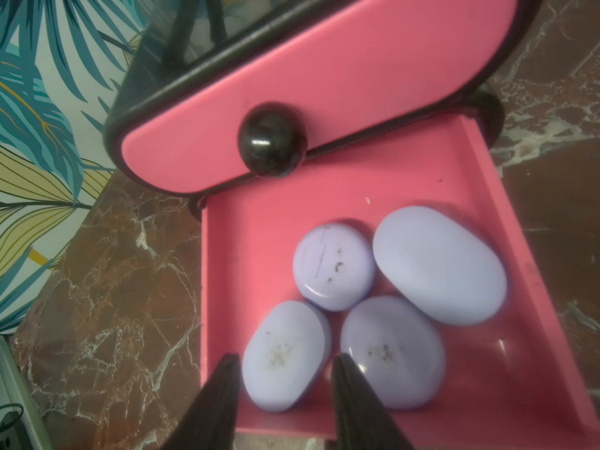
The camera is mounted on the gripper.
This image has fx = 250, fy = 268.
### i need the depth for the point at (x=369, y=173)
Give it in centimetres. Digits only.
17

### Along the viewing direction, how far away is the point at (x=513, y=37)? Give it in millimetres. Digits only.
94

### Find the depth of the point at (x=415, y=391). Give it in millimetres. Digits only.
123

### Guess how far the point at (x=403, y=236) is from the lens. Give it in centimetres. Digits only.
14

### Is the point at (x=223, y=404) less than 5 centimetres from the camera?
No

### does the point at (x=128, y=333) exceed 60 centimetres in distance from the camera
No

